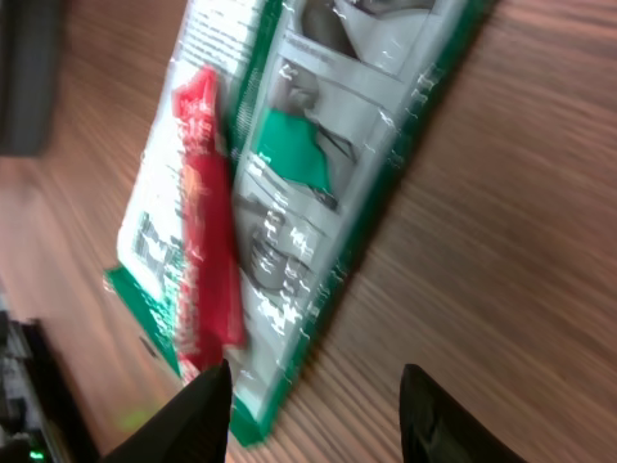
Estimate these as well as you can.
Query: Find the left/right offset of the red packet relative to the tips of the gripper. Give it in mm.
Result: 43 mm left
Query: If the end effector wanted to touch the package at (363,55), how should it shift along each of its own axes (mm)?
Result: 15 mm right, 67 mm up and 68 mm forward
Query: What forward advance puts the fingertips level with the red packet (mm)?
Result: 70 mm
